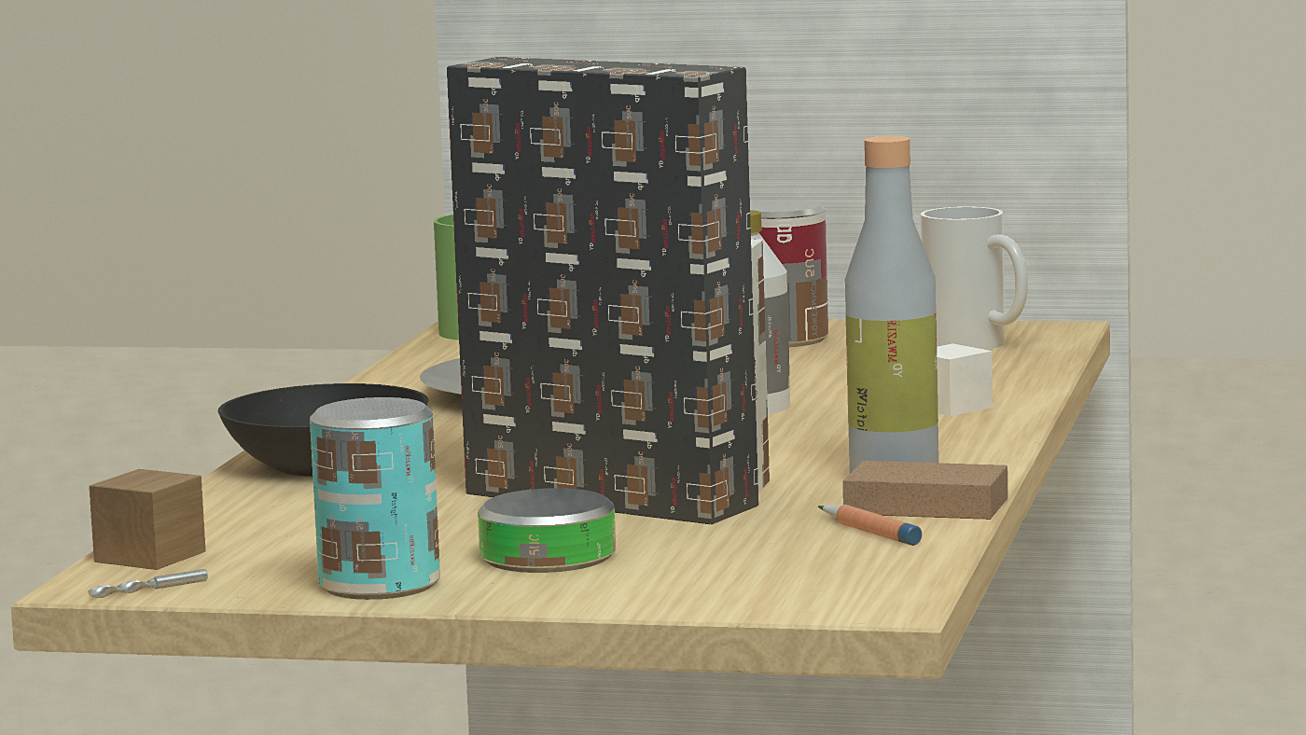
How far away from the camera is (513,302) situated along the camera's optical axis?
2377 millimetres

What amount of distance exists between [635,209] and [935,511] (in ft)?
0.895

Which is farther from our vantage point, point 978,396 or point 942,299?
point 942,299

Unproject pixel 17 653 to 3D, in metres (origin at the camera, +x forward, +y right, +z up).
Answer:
(5.225, -0.919, -0.413)

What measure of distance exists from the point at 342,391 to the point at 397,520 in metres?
0.444

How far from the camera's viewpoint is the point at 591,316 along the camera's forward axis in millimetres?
2344

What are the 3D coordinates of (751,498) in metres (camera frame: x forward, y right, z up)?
(2.358, 0.064, -0.086)

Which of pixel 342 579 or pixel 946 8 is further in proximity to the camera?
pixel 946 8

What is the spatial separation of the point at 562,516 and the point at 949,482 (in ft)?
0.873

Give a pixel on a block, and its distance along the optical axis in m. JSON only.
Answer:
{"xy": [964, 379], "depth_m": 2.623}

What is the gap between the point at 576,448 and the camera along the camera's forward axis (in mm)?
2370

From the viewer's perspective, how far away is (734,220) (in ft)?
7.591

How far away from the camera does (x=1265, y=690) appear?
483.0cm

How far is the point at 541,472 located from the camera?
2390 mm

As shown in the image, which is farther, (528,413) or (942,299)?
(942,299)

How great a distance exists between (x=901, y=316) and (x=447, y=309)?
0.689m

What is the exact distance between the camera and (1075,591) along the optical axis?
3.063m

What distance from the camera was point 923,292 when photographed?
2.378m
